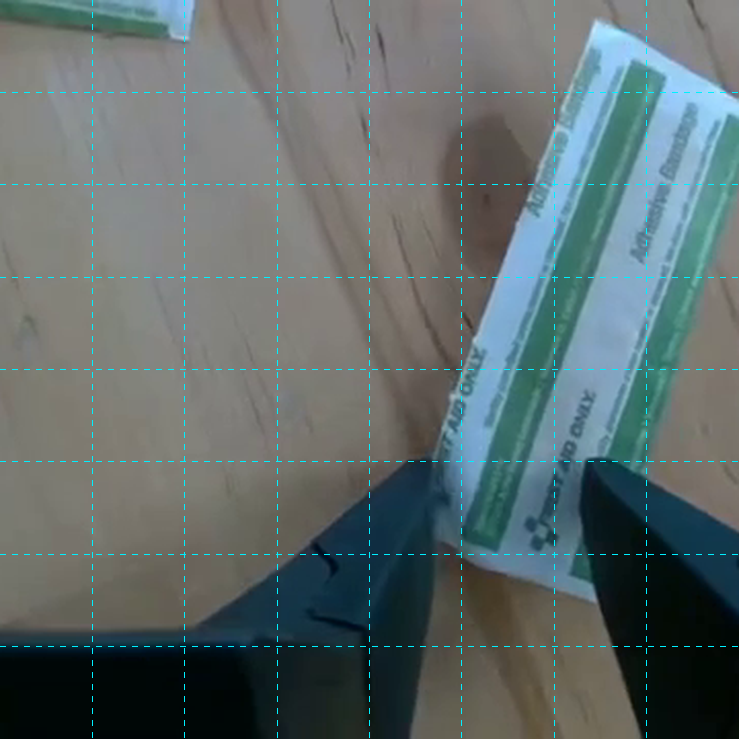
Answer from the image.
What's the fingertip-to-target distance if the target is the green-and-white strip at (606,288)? About 3.4 centimetres.
